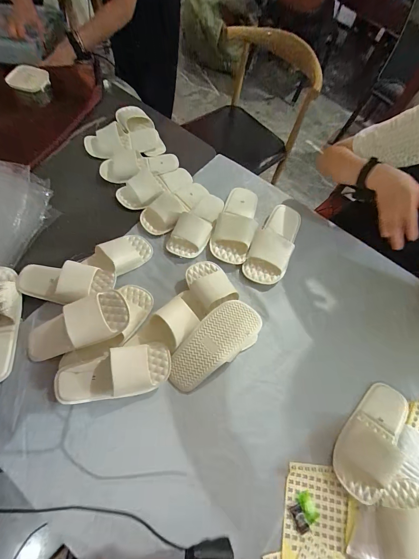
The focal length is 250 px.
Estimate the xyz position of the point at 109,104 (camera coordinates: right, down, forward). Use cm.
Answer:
(-33.2, -57.4, 85.3)

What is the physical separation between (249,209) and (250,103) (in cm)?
151.5

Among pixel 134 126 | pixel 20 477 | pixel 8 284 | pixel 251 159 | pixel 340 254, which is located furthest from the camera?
pixel 251 159

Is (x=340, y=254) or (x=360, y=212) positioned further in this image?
(x=360, y=212)

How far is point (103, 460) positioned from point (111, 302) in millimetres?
305

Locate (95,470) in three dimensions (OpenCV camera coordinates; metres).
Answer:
(-0.214, 0.358, 0.449)

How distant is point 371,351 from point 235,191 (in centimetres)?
54.6

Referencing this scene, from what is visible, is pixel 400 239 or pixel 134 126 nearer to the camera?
pixel 400 239

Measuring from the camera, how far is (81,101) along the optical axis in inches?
33.11

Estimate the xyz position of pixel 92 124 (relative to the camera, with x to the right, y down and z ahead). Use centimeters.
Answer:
(-37.1, -48.5, 80.9)

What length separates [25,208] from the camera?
25.12 inches

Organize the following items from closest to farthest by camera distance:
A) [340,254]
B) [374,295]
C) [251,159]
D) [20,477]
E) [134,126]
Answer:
1. [20,477]
2. [374,295]
3. [340,254]
4. [134,126]
5. [251,159]

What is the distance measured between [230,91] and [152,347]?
6.185ft

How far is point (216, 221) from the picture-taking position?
71.0cm

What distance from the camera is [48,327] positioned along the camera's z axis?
547mm

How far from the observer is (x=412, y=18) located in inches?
52.18

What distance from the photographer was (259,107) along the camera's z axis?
73.49 inches

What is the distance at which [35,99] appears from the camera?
0.82 metres

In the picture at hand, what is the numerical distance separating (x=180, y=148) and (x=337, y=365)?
0.97 metres

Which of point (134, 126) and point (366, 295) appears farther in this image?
point (134, 126)

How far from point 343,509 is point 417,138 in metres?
0.78

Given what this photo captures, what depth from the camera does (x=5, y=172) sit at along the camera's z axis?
65.0 cm

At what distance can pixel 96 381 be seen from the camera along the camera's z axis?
19.84 inches
